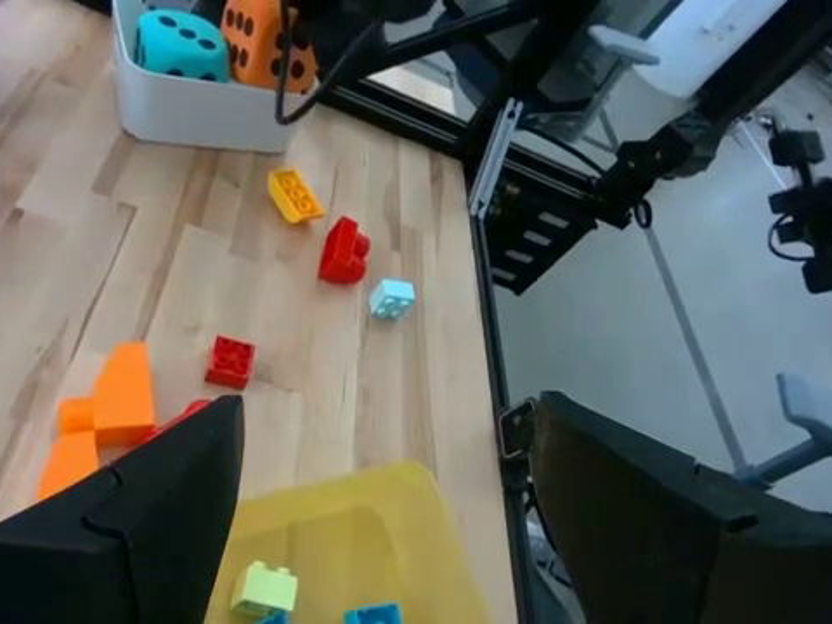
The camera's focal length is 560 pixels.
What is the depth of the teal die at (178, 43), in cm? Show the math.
Physical span ≈ 8.1 cm
Opposite edges: (137, 38), (226, 49)
Span in pixels = √((226 − 137)² + (49 − 38)²) = 90 px
Distance = focal length × physical span / span in pixels = 560 × 8.1 / 90 = 50.4 cm
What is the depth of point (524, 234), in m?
0.85
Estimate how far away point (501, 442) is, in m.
0.50
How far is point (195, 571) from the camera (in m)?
0.08
